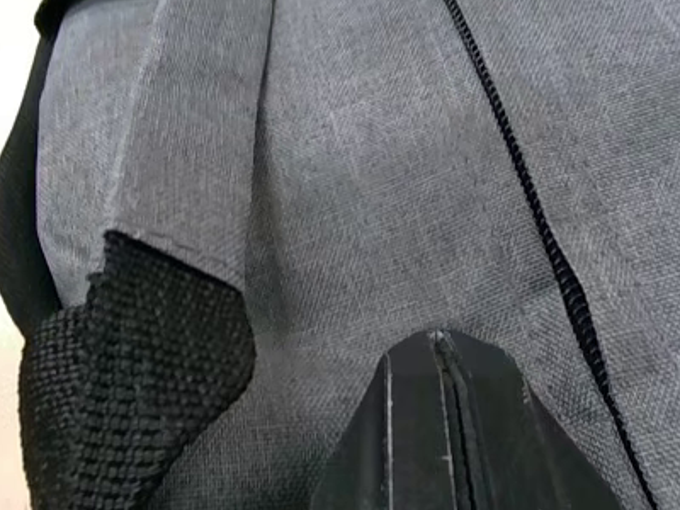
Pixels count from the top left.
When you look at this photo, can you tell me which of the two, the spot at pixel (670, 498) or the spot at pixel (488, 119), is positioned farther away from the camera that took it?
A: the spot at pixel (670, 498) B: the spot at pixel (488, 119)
B: the spot at pixel (488, 119)

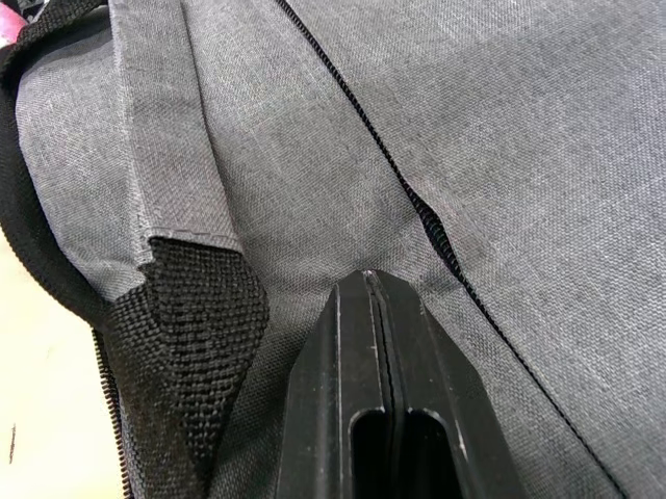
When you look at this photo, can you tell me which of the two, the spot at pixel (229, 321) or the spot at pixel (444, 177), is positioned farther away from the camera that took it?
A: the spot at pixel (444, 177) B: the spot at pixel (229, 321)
A: the spot at pixel (444, 177)

